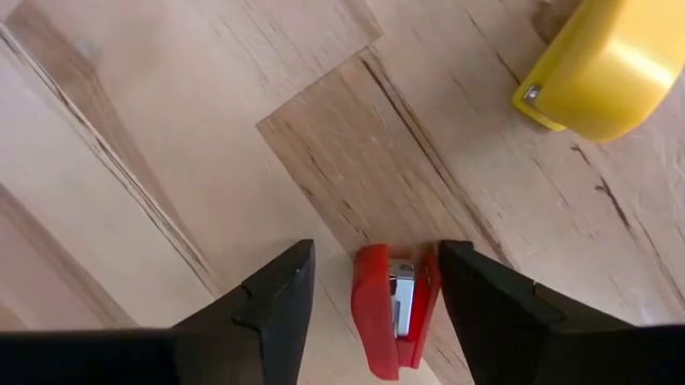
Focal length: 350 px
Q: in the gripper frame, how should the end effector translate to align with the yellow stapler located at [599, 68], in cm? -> 3.9 to the right, 5.5 up
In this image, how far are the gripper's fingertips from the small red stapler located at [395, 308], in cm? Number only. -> 1.7
